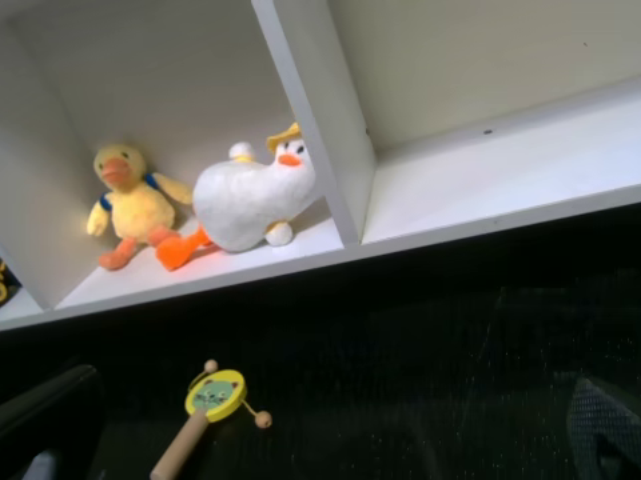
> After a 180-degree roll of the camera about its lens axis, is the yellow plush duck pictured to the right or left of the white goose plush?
right
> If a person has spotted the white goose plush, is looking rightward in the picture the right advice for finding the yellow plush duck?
no
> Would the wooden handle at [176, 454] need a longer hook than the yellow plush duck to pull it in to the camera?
no
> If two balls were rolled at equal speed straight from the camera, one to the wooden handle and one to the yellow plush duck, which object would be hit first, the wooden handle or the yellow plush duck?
the wooden handle
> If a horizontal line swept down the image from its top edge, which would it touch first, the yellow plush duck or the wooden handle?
the yellow plush duck
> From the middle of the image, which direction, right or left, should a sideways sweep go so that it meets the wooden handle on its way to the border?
left
